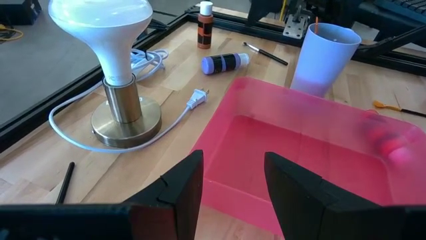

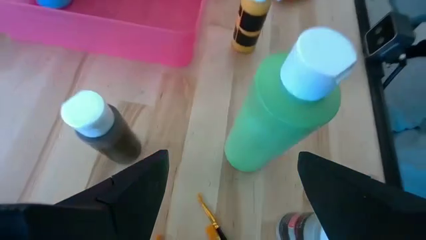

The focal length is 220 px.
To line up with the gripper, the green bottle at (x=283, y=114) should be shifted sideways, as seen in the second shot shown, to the left.
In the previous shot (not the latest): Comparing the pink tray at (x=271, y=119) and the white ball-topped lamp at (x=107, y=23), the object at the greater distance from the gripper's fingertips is the pink tray.
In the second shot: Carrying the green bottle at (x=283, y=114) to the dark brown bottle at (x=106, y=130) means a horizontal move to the left in the frame.
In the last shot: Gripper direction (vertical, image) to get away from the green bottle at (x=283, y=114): down.
